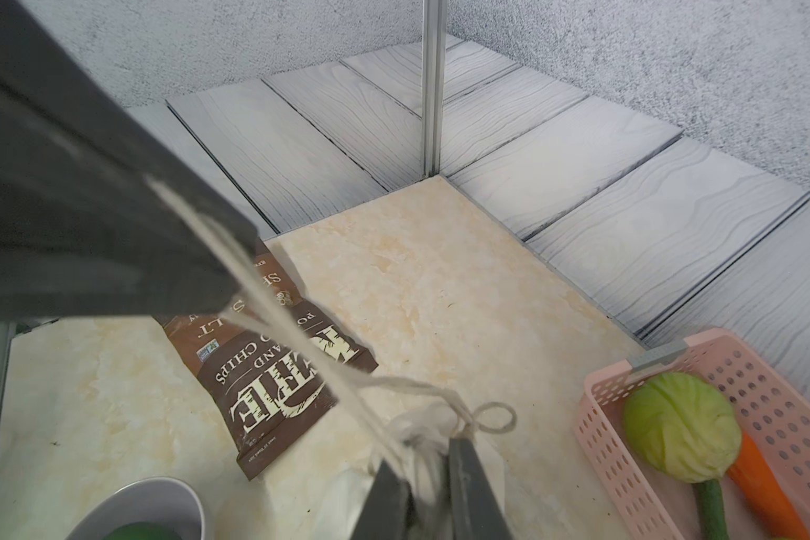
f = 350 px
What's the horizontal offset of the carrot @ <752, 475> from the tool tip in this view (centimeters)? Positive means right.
31.4

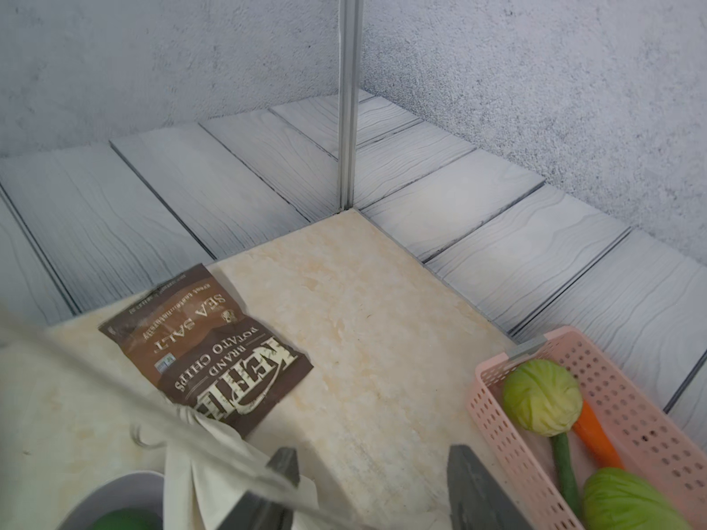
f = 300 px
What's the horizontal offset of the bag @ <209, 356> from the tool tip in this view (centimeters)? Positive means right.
-22.6

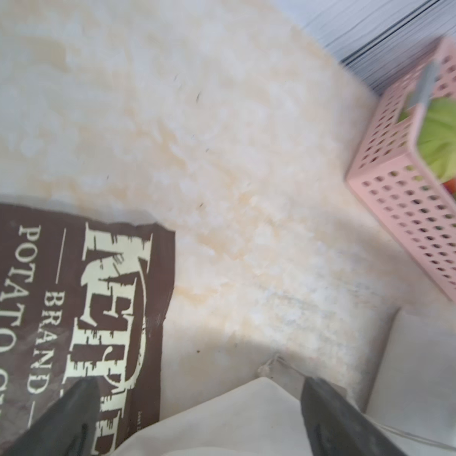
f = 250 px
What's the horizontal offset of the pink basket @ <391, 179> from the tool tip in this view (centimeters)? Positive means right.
21.1

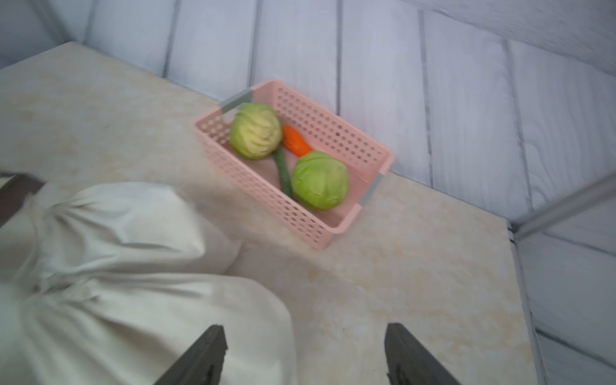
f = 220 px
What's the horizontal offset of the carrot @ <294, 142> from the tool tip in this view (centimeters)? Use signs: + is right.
-2.5

